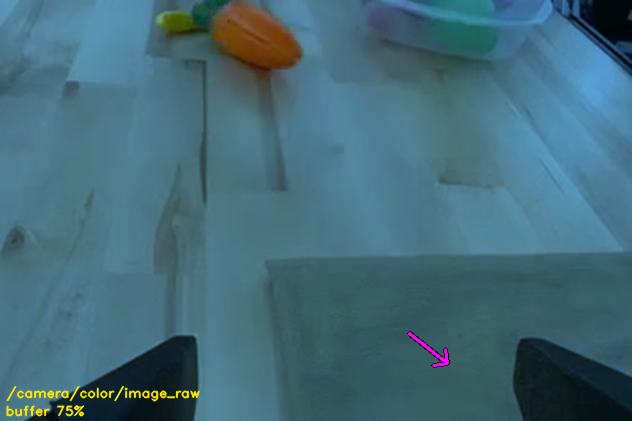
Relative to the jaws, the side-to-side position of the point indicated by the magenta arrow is 2 inches right.
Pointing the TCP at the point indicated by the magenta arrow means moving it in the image down.
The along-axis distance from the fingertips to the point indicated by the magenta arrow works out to 4 inches.
